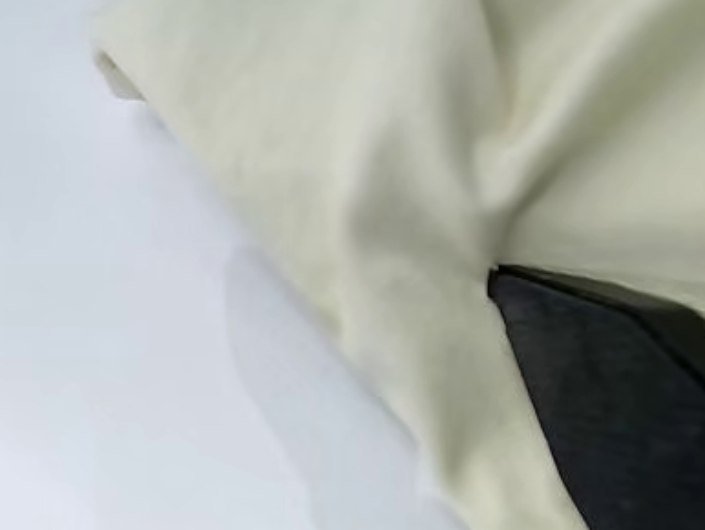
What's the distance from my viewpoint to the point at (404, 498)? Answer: The camera is 108mm from the point at (404, 498).
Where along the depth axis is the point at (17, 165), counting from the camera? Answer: 254mm.
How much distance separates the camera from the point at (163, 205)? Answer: 182mm from the camera.
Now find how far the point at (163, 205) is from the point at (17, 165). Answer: Around 127mm.
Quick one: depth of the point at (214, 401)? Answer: About 144mm.
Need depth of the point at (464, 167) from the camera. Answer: That's 110mm.
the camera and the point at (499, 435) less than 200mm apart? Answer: yes
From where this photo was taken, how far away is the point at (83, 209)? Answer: 210mm from the camera.
